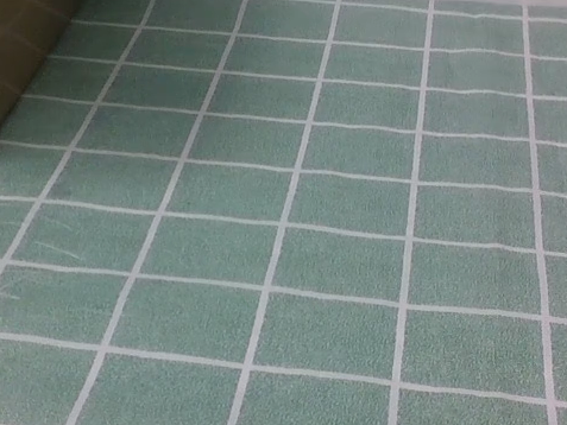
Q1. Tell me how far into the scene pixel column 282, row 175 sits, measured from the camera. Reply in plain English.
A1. About 44 cm.

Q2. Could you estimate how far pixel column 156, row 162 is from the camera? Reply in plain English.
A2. 45 cm or so.

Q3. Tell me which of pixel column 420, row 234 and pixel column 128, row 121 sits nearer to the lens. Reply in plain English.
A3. The nearer one is pixel column 420, row 234.

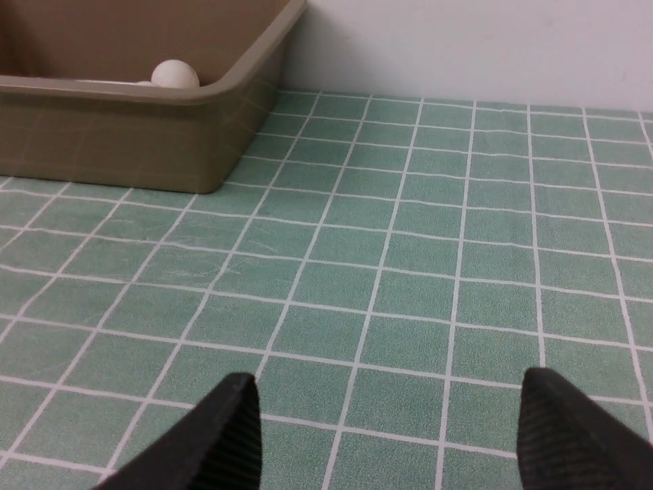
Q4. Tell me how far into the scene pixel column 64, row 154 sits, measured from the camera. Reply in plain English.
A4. About 45 cm.

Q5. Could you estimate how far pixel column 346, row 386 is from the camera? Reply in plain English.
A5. 31 cm or so.

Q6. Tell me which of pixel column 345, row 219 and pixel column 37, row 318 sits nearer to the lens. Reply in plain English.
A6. The nearer one is pixel column 37, row 318.

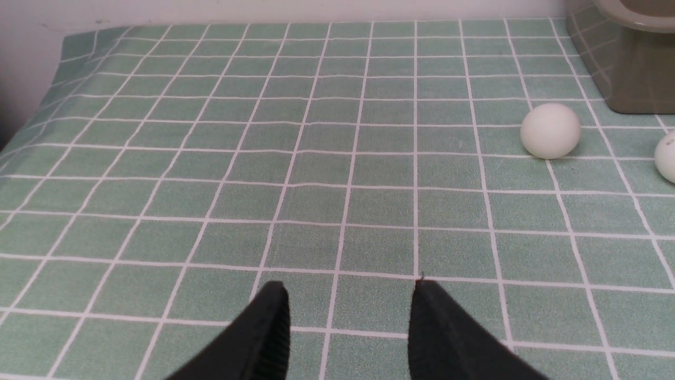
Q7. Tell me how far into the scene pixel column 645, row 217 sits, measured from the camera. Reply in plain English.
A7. About 31 cm.

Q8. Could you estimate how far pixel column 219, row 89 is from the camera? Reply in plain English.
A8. 46 cm or so.

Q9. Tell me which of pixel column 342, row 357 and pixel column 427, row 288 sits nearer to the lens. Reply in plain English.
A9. The nearer one is pixel column 427, row 288.

